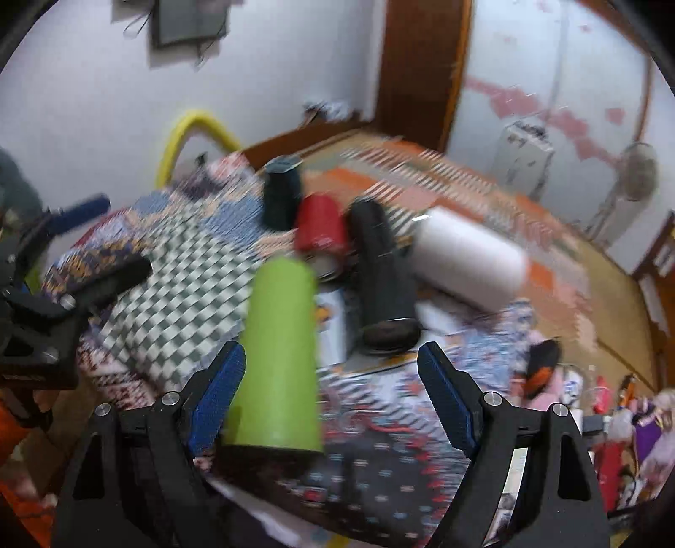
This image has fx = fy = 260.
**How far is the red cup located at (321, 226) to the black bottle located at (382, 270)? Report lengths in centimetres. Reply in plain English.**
Between the red cup located at (321, 226) and the black bottle located at (382, 270), the distance is 8.8 cm.

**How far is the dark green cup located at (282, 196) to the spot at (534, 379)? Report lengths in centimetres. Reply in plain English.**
Between the dark green cup located at (282, 196) and the spot at (534, 379), the distance is 47.3 cm.

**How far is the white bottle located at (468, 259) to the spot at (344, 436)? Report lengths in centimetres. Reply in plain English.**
Between the white bottle located at (468, 259) and the spot at (344, 436), the distance is 20.6 cm.

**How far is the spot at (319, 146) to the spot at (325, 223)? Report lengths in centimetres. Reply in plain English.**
Between the spot at (319, 146) and the spot at (325, 223), the distance is 97.0 cm.

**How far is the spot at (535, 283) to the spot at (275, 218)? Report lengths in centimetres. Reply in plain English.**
Between the spot at (535, 283) and the spot at (275, 218), the distance is 72.2 cm.

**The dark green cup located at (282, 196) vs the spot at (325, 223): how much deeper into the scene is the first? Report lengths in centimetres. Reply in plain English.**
The front-to-back separation from the spot at (325, 223) back to the dark green cup located at (282, 196) is 4.9 cm.

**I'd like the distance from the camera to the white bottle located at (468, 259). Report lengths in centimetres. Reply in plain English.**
The distance from the camera to the white bottle located at (468, 259) comes out to 24.3 cm.

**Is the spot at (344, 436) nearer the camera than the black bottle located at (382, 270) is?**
Yes.

